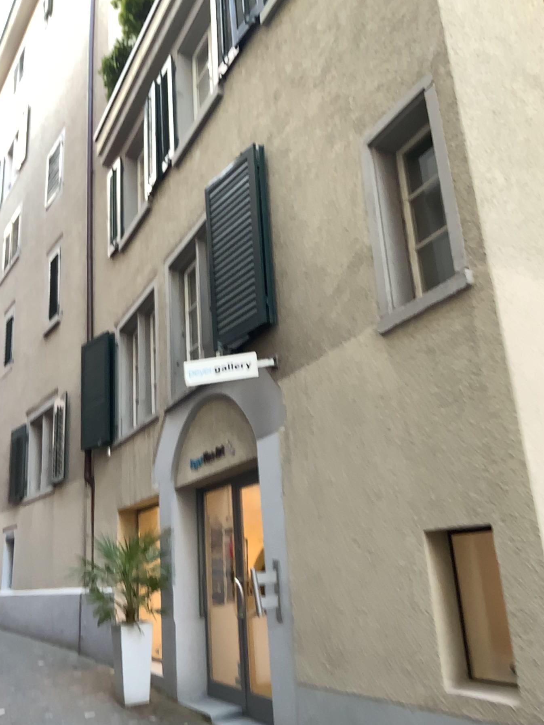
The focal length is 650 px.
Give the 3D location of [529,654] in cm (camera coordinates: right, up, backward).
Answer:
(106, -120, -269)

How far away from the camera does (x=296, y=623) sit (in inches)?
174

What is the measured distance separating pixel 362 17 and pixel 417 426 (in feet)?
8.90

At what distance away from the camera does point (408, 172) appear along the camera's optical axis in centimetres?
420

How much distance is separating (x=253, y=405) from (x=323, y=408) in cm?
80

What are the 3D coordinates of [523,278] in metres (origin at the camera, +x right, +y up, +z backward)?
(1.21, 0.41, -3.15)

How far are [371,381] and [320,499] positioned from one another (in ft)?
2.97

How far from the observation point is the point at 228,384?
4977 millimetres

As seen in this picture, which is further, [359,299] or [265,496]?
[265,496]

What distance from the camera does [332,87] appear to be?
4476 mm

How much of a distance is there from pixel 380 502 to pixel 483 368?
1032 mm

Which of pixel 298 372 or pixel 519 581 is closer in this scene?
pixel 519 581

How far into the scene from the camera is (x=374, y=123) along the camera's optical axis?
156 inches

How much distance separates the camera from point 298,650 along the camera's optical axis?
4326 millimetres

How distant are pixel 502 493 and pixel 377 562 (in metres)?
1.00

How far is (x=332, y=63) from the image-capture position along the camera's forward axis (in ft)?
14.8

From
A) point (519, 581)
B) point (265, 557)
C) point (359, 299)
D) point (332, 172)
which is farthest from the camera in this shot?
point (265, 557)

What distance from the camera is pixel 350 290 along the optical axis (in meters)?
4.11

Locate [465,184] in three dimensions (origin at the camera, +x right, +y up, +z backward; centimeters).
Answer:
(97, 89, -326)

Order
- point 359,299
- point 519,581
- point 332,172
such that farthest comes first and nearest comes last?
point 332,172, point 359,299, point 519,581

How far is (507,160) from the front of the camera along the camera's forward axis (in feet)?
11.4

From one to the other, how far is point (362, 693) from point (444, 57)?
11.5ft
